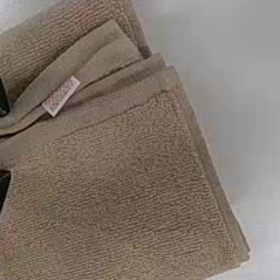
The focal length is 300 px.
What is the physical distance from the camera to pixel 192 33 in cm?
22.6

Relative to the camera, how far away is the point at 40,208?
0.695 ft

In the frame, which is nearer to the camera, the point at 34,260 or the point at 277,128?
the point at 34,260

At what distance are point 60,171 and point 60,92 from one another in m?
0.06

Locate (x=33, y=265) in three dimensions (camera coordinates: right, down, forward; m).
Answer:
(-0.081, 0.095, 0.218)

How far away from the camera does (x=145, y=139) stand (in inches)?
7.99

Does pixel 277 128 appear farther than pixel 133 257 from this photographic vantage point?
Yes

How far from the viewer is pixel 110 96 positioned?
0.20 m

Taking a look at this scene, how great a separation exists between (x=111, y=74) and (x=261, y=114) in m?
0.12

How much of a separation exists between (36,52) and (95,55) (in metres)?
0.04

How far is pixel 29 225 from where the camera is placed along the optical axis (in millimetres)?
214

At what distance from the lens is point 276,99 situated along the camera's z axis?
0.791 ft

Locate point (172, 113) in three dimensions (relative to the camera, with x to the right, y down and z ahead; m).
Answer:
(0.020, -0.018, 0.198)

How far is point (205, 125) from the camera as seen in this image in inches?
9.51

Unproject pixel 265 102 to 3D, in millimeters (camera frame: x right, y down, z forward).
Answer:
(97, -29, 241)

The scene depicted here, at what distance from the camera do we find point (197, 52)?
229 millimetres

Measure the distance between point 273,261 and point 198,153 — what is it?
0.14 metres

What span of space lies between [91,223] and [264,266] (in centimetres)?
16.4

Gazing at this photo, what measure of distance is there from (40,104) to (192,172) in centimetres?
11.3

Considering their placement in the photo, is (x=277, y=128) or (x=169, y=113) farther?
(x=277, y=128)

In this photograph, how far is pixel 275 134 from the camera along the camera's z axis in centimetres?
24.7
